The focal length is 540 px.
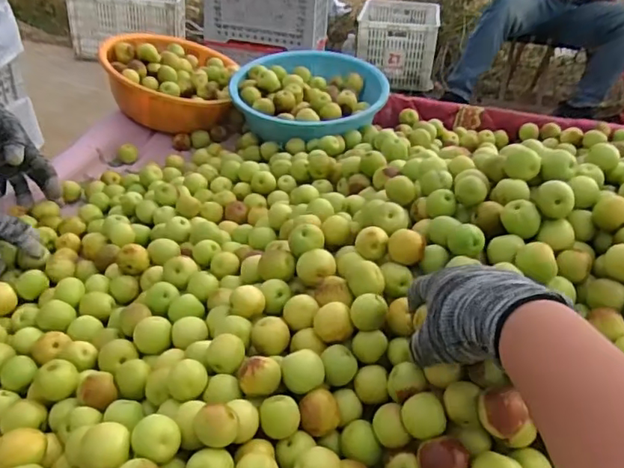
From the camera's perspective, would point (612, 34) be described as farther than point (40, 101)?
Yes

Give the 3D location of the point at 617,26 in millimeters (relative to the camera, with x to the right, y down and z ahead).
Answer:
(1225, -832, 2165)

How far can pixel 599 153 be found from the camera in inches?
23.13

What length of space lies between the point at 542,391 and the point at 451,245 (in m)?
0.241

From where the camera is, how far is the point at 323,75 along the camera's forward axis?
1.029 meters

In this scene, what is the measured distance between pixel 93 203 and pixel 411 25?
2.003 m

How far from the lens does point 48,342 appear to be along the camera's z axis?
0.502 m

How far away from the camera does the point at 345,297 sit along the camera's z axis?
48.4 cm

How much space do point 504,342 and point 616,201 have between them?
11.08 inches

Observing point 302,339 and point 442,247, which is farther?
point 442,247

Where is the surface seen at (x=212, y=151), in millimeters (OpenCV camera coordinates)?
(-172, -143, 936)

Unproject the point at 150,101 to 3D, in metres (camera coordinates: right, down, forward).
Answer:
(-0.273, -0.224, 0.909)

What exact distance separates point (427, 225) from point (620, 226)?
178 mm

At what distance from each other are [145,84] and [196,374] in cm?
66.2

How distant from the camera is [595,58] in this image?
7.321 feet

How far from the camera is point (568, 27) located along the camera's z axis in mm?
2307

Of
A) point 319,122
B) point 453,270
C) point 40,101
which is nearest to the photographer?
point 453,270

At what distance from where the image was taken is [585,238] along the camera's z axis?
53.3 cm

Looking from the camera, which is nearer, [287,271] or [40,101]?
[287,271]

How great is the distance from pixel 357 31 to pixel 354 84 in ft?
5.128

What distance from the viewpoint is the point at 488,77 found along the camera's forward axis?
2599mm

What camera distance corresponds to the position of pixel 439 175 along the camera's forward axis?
1.916 feet

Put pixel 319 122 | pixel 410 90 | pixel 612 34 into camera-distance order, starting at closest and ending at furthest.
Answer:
pixel 319 122
pixel 612 34
pixel 410 90
